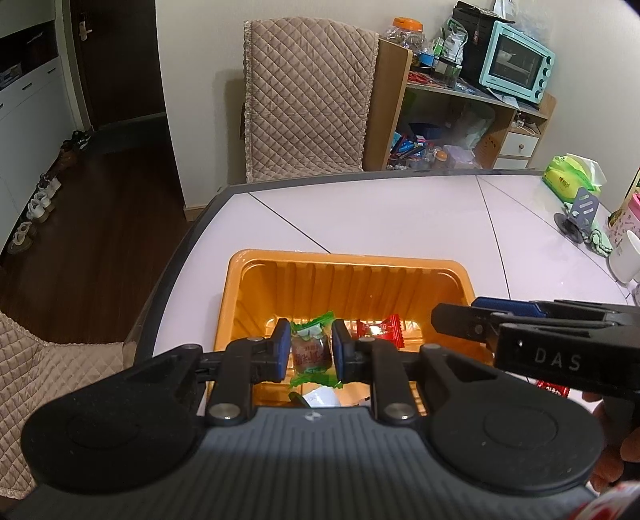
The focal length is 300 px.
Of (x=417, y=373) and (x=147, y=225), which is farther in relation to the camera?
(x=147, y=225)

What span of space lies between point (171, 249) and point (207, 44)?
902 millimetres

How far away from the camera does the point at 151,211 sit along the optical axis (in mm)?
1427

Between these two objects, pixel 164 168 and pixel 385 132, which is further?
pixel 164 168

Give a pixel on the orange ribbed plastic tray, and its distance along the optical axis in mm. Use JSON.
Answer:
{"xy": [346, 280], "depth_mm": 259}

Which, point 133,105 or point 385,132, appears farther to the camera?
point 133,105

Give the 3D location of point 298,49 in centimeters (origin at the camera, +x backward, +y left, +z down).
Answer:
(-76.6, 4.4, -62.8)

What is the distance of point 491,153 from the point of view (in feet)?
3.601

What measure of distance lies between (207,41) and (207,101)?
25.4 cm

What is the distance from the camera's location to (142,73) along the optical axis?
1.859 m

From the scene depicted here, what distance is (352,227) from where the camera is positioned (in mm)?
381

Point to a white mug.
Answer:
(626, 258)

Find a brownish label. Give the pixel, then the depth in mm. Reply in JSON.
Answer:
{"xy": [311, 351], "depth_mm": 143}

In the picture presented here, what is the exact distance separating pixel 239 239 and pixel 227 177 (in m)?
1.067

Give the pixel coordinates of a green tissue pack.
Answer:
(570, 178)

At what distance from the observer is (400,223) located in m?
0.398

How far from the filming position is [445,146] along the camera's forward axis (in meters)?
1.128

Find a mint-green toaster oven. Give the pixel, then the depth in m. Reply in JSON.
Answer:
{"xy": [518, 64], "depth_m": 0.853}

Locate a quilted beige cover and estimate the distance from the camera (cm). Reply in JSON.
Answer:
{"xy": [308, 100], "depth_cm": 89.1}

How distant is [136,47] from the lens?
1.680 m

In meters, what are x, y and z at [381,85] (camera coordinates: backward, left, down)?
(-0.852, -0.225, -0.550)

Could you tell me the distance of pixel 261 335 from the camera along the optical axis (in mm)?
260

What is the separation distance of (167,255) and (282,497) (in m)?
1.379
